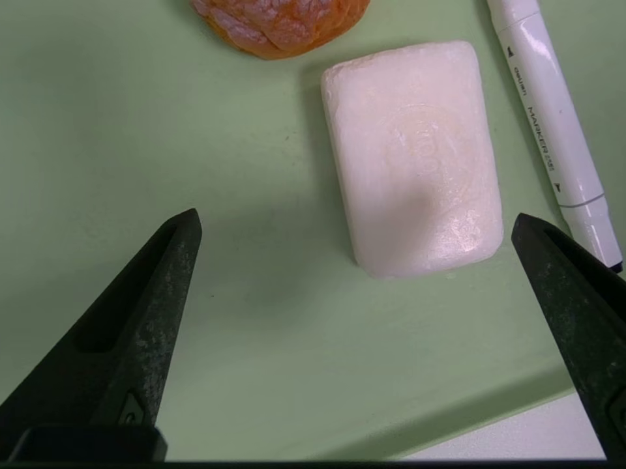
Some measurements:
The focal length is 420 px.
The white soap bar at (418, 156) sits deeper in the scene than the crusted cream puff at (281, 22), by 2.3 centimeters.
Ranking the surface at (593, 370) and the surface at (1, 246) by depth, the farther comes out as the surface at (1, 246).
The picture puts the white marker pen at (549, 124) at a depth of 17.0 centimeters.
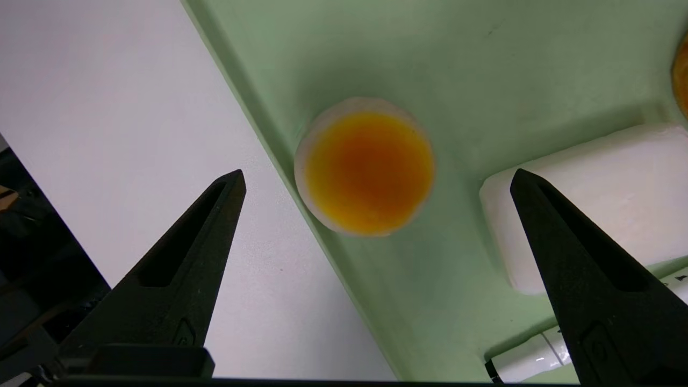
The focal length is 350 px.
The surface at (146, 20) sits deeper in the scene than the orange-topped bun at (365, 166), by 2.8 centimeters.
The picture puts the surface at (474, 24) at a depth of 16.1 centimeters.
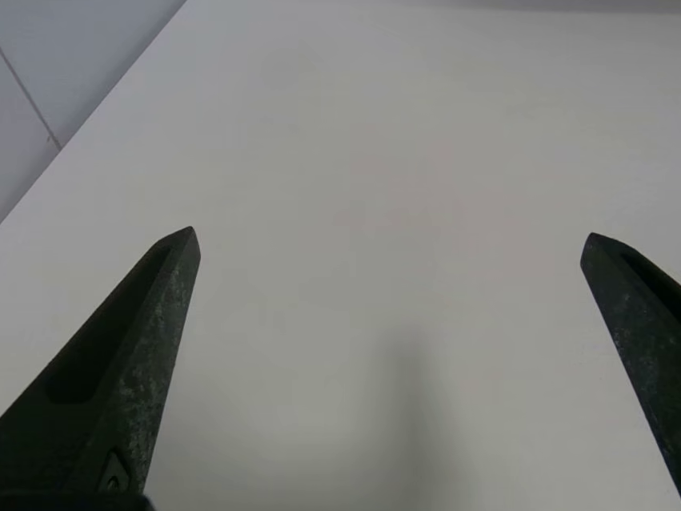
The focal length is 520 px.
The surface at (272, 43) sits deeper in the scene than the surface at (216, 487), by 20.2 centimeters.
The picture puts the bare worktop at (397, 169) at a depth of 28.0 centimeters.
